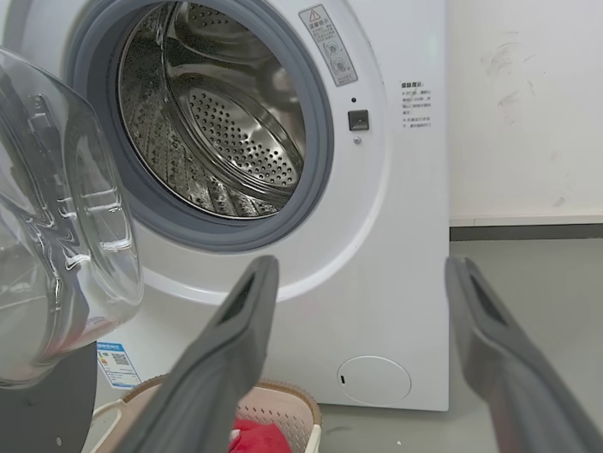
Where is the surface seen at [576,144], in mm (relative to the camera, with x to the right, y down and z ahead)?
(642, -195, 923)

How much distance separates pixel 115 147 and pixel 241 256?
0.227 meters

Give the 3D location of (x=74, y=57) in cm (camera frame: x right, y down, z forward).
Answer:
(-26.8, -20.0, 54.0)

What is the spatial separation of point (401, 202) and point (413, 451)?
39.3 cm

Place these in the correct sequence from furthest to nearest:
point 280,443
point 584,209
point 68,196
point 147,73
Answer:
point 584,209 > point 147,73 > point 280,443 > point 68,196

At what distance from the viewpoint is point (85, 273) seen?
350mm

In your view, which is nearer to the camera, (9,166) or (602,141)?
(9,166)

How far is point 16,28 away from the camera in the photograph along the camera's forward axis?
534mm

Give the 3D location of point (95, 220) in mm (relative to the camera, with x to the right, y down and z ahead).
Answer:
(-177, -5, 387)

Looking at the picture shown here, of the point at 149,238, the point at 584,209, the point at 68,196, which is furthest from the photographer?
the point at 584,209

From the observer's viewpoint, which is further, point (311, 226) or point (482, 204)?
point (482, 204)

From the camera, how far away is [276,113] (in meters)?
0.884

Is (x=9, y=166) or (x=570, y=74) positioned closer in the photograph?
(x=9, y=166)

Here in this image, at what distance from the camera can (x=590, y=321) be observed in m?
0.759

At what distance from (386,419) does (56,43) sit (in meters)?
0.694

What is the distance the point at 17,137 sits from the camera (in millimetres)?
339

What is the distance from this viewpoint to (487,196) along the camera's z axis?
1.040m

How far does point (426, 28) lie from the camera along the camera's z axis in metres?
0.392

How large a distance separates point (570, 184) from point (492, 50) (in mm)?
377

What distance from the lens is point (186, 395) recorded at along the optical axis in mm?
75

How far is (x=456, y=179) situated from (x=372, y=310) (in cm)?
61.8

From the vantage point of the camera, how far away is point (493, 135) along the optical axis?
3.189ft

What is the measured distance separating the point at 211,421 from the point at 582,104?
3.541 ft
